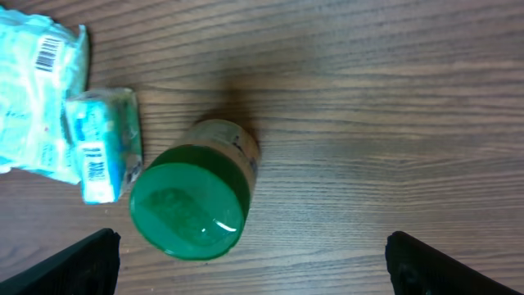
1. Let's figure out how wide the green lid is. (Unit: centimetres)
about 6.3cm
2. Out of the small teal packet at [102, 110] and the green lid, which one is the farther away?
the small teal packet
